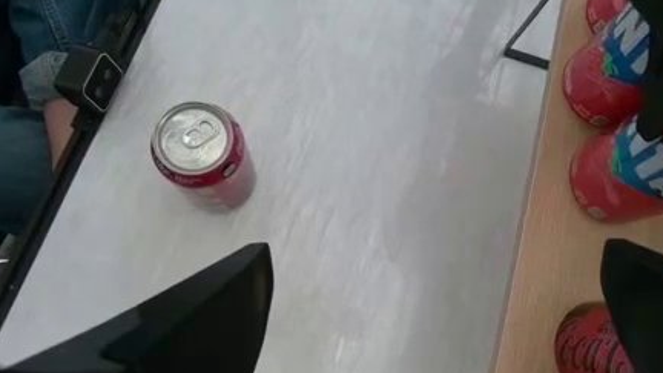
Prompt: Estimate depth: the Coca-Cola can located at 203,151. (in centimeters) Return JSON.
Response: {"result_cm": 37.1}

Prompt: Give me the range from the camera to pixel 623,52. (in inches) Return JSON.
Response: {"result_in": 11.0}

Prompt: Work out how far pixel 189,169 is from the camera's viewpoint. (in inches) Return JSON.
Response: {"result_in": 14.4}

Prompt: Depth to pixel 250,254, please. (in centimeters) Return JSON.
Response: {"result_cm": 10.2}

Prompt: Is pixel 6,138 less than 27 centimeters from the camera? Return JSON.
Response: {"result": false}

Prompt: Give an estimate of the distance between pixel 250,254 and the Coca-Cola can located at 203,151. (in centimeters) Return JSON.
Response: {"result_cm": 28.2}

